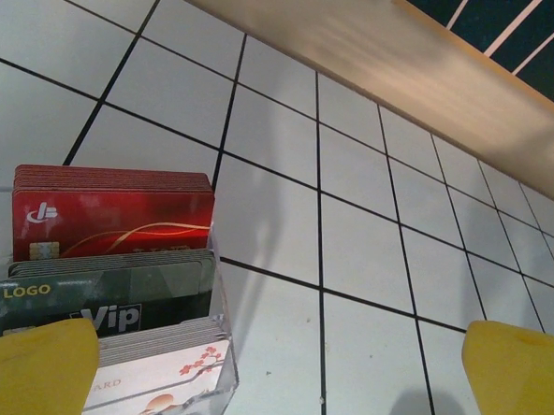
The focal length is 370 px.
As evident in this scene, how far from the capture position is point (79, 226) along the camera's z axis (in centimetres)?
15.6

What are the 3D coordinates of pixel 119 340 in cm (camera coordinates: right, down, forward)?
(-6.5, 5.5, 15.2)

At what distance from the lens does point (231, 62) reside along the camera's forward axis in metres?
0.390

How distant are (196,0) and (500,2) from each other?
1.183 feet

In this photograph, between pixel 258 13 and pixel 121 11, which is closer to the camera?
pixel 121 11

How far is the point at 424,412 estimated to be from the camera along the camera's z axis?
0.276 m

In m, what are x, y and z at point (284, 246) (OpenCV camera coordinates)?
(0.006, 0.031, 0.294)

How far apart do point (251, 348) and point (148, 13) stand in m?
0.331

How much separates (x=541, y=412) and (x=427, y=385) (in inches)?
9.95

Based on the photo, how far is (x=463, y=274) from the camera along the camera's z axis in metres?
0.394

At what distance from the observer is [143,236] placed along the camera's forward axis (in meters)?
0.173

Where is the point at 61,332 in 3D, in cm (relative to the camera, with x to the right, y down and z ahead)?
(-4.8, 2.8, 8.1)

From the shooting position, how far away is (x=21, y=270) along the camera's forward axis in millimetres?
140

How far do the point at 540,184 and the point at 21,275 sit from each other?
0.780 m

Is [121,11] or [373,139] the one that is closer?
[121,11]

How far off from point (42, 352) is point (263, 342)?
7.19 inches

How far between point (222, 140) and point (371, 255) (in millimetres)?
169

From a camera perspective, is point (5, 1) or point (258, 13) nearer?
point (5, 1)

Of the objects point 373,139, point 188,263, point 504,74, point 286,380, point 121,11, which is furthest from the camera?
point 504,74

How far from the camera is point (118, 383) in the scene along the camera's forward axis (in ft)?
0.496

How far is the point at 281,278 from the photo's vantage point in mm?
276

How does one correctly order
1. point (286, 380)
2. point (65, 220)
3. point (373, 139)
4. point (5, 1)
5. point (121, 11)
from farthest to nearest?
point (373, 139)
point (121, 11)
point (5, 1)
point (286, 380)
point (65, 220)

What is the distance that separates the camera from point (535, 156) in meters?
0.616
